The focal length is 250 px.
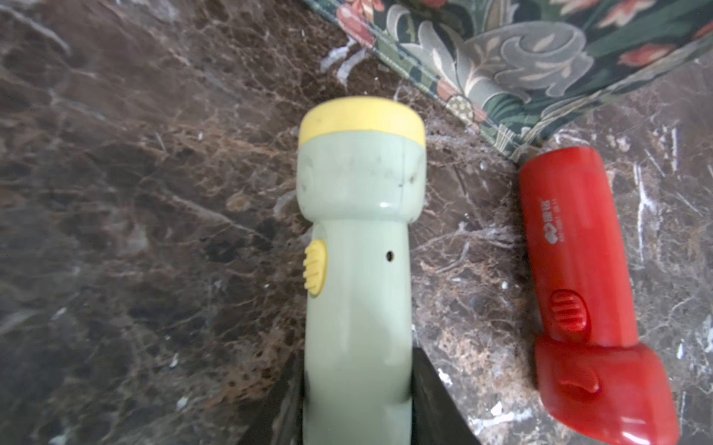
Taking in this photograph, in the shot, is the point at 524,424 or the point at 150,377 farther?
the point at 524,424

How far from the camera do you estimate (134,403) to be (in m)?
0.082

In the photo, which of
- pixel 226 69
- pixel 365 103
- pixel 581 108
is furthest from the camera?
pixel 581 108

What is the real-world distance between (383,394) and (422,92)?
0.428 ft

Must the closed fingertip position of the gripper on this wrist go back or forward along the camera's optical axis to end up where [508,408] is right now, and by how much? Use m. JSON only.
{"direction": "forward", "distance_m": 0.033}

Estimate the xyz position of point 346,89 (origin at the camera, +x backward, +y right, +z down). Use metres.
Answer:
(-0.119, -0.003, -0.059)

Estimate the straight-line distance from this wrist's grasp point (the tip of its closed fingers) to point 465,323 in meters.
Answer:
0.064

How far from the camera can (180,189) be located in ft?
0.306

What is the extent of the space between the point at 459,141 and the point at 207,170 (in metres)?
0.124

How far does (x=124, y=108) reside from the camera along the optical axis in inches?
3.56

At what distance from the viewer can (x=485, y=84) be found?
0.128 meters

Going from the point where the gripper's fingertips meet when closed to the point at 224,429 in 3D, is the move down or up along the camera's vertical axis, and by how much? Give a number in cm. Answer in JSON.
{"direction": "down", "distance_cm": 1.9}

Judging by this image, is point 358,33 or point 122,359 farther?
point 358,33

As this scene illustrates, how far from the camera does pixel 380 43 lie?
0.125 meters

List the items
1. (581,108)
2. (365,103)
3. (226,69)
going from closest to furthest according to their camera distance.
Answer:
(365,103), (226,69), (581,108)

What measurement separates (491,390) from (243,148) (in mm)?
160

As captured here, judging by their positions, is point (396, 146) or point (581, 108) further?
point (581, 108)

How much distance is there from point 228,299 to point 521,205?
0.160 metres

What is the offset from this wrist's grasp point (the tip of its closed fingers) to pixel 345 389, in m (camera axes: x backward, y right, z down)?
(0.024, -0.002, -0.006)

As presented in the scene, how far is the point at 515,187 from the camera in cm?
14.7

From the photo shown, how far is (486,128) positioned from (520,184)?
3.5 centimetres

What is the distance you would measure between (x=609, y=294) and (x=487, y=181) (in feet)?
0.233

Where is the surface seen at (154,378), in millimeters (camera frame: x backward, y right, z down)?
(-85, -67, 50)

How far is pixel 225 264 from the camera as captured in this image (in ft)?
0.312

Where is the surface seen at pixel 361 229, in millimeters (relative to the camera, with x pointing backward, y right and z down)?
(-75, 3, 2)

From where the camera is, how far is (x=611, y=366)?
103mm

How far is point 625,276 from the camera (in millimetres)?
114
